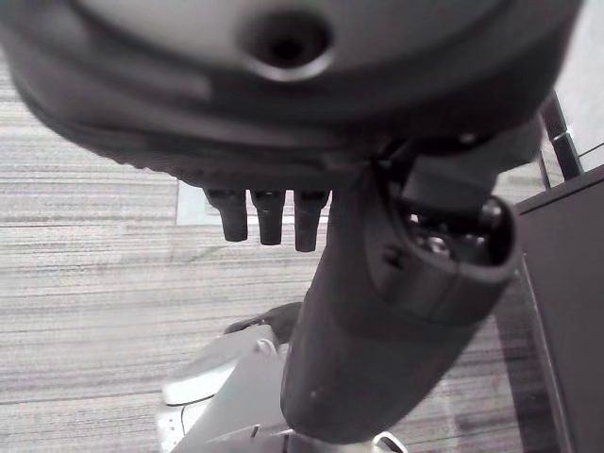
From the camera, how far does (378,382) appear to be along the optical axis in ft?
0.264

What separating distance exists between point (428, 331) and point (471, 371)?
764 millimetres

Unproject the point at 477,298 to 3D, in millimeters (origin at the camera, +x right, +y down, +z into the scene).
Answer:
(33, 12, 54)

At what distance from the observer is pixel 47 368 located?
51.5 cm

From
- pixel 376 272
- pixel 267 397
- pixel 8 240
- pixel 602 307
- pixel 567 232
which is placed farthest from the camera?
pixel 8 240

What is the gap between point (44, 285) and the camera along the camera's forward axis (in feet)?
1.807

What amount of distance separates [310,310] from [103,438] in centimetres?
64.3

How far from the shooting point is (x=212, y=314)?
0.587m

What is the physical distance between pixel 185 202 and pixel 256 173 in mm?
638

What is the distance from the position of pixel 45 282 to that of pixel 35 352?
0.129 metres

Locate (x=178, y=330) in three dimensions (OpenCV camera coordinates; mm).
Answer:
(-250, 188, 569)

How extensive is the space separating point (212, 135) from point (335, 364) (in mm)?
69

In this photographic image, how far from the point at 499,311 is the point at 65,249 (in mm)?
1009

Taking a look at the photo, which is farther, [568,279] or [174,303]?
[174,303]

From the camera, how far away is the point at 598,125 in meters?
0.699

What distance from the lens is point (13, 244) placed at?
559mm

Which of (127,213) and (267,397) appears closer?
(267,397)

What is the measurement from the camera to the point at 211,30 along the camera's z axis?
0.134ft

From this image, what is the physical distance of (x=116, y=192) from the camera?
0.620m

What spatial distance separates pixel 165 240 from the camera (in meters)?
0.611

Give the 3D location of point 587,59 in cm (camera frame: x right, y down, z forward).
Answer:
(75.2, -46.9, 72.7)

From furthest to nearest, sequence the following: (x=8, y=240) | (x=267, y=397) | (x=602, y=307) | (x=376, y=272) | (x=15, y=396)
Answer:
(x=8, y=240) > (x=15, y=396) > (x=602, y=307) > (x=267, y=397) > (x=376, y=272)

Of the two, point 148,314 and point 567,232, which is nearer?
point 567,232
